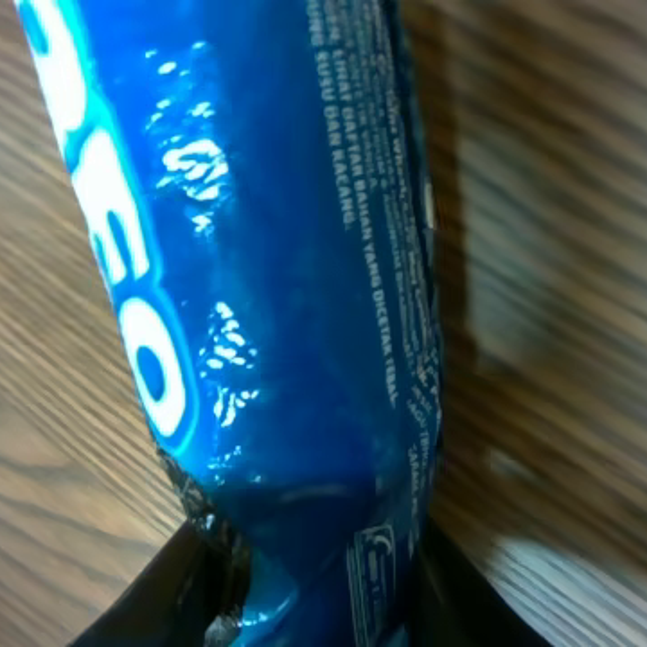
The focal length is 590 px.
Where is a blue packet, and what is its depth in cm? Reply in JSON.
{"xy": [232, 108], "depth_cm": 5.7}
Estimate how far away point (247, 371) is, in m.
0.062
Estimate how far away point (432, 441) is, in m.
0.074
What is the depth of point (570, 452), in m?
0.091
